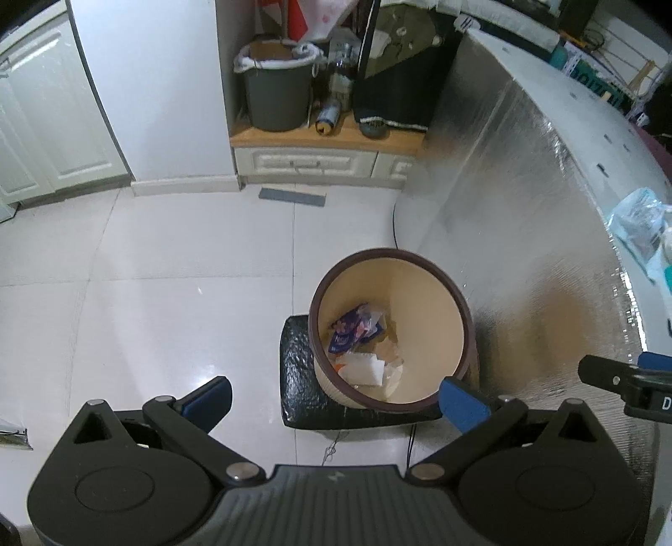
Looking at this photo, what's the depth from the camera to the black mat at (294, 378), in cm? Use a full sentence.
The distance between the lens and the black mat at (294, 378) is 67.1 centimeters.
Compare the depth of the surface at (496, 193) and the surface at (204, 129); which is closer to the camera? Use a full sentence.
Depth-wise, of the surface at (496, 193) and the surface at (204, 129), the nearer is the surface at (496, 193).
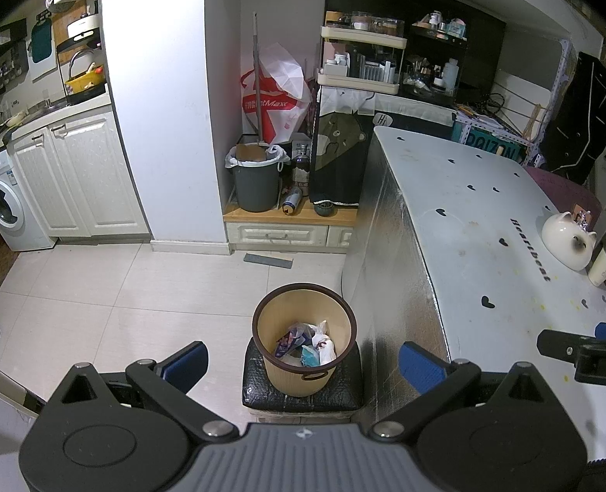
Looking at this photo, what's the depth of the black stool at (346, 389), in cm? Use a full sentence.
The distance between the lens and the black stool at (346, 389) is 79.4 centimeters.
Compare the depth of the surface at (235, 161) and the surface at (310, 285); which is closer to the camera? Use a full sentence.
Depth-wise, of the surface at (235, 161) and the surface at (310, 285), the nearer is the surface at (310, 285).
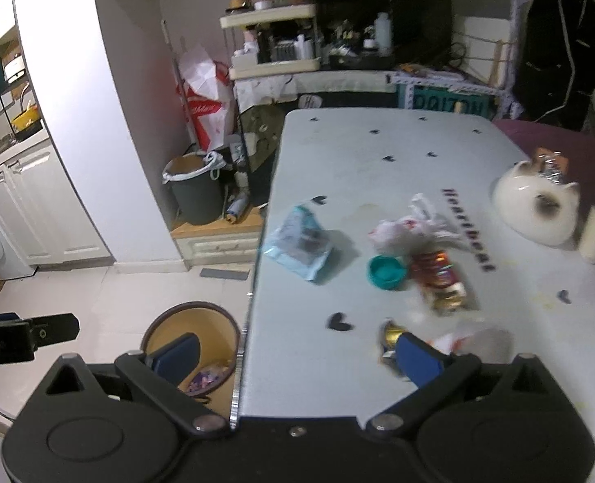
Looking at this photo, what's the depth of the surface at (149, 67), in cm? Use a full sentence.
The distance between the lens and the surface at (149, 67) is 106.4 centimeters.
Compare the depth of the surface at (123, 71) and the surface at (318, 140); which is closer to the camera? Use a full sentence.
Depth-wise, of the surface at (123, 71) and the surface at (318, 140), the nearer is the surface at (318, 140).
